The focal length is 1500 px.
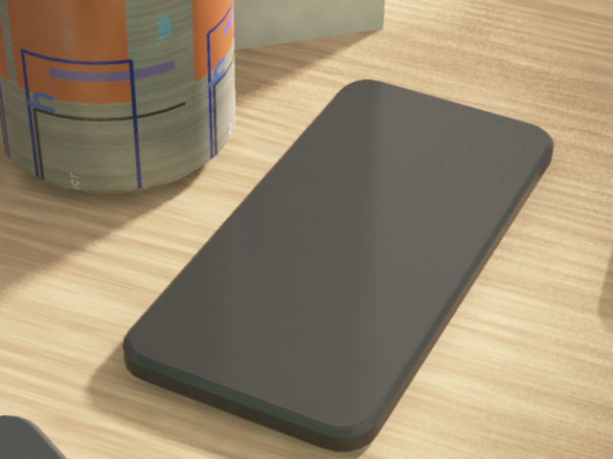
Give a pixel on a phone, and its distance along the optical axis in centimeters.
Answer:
(342,265), 41.9 centimeters

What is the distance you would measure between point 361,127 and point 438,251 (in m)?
0.064

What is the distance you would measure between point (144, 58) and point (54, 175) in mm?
51

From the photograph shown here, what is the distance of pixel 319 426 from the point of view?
0.371m

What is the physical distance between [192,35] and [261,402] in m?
0.112

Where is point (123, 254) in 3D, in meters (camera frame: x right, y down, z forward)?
(-0.053, 0.007, 0.434)

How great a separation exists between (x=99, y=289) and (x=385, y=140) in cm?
10.4

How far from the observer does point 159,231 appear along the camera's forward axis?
0.442 metres

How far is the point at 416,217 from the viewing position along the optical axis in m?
0.436

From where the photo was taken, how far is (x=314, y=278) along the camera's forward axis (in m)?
0.414

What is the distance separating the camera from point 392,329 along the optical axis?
39.8 centimetres

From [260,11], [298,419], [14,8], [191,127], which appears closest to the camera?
[298,419]

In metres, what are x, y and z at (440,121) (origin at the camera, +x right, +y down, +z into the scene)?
(0.042, -0.034, 0.474)

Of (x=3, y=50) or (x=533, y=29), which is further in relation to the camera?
(x=533, y=29)

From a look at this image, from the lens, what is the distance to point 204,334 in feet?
1.299

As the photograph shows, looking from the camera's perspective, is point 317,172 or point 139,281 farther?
point 317,172

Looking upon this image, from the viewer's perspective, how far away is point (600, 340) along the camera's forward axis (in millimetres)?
408

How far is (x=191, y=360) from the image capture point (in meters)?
0.388
